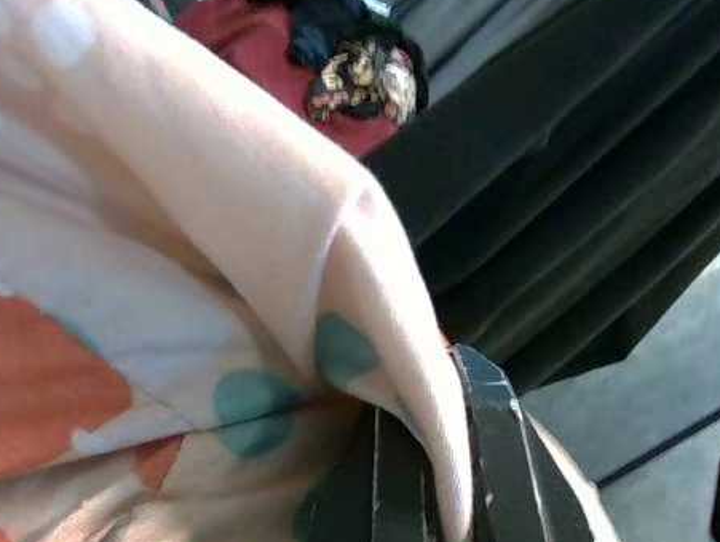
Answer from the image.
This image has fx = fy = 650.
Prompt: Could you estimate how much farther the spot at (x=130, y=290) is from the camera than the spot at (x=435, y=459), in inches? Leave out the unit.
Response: 0.8

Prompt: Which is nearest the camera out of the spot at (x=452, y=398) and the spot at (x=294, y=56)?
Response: spot at (x=452, y=398)

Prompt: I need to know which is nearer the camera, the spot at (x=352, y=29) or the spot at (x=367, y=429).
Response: spot at (x=367, y=429)

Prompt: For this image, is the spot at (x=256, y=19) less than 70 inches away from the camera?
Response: yes

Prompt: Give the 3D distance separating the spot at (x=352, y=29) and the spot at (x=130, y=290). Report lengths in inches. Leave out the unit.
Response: 44.7

